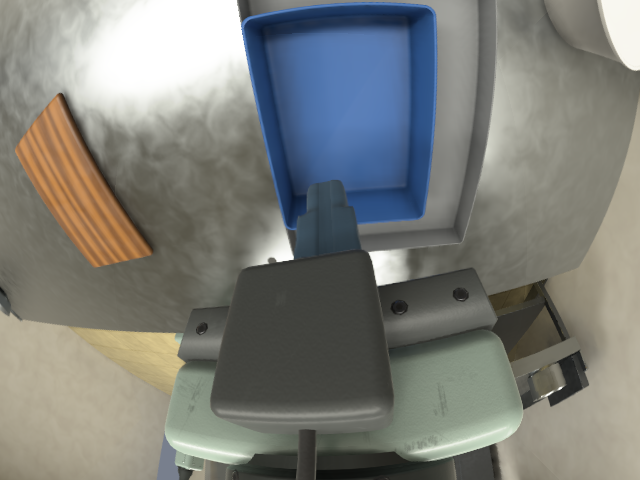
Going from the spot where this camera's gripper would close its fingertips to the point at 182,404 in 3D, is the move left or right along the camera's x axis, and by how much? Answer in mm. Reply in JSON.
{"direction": "left", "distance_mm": 44}

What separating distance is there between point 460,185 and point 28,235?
1259 millimetres

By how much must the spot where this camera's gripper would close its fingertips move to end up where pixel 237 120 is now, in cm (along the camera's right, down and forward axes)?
(-12.9, -15.5, 19.6)

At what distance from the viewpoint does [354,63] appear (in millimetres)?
292

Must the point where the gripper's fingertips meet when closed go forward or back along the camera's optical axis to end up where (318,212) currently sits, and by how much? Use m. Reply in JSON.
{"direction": "back", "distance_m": 0.032}

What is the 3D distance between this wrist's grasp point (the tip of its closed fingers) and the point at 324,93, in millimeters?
242

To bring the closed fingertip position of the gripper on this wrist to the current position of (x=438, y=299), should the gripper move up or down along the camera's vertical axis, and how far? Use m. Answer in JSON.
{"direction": "down", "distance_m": 0.039}

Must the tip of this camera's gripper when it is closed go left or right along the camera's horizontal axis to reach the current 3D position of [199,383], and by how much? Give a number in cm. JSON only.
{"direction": "left", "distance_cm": 3.9}

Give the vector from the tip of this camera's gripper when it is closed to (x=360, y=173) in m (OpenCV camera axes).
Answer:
(0.058, -0.082, 0.249)

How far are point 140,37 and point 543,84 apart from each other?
64.6 cm

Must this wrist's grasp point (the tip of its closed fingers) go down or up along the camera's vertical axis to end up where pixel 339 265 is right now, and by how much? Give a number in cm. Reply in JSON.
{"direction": "down", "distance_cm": 2.8}

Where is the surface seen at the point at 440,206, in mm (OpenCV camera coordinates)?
(222, -62, 450)

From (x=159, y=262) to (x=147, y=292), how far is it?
0.176 meters

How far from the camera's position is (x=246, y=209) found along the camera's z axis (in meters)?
0.462

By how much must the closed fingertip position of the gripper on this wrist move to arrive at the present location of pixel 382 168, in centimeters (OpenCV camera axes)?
(9.3, -9.0, 24.2)

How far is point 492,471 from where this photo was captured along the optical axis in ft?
7.561

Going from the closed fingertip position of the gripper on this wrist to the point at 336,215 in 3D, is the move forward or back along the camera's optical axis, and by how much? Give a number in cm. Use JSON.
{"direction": "back", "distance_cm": 3.8}

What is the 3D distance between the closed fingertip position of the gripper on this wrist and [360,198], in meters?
0.261

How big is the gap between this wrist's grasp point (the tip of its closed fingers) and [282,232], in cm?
35.1

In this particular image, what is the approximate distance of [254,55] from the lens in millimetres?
234
